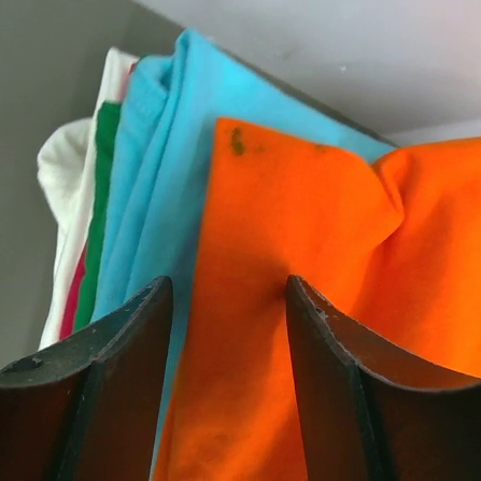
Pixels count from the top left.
**how far is the turquoise shirt near <153, 158> in front of gripper along the direction its pointing
Use millimeters.**
35 mm

**Which way is the orange shirt near <347, 287> from the fingertips, left or right, and how far in millimeters?**
45 mm to the right

**Along the tool's pointing axis, how far past the tip is the orange shirt near <347, 287> in millimeters?**
5 mm

**left/right distance from the fingertips to the turquoise shirt near <153, 158>
Use millimeters.**
27 mm to the left

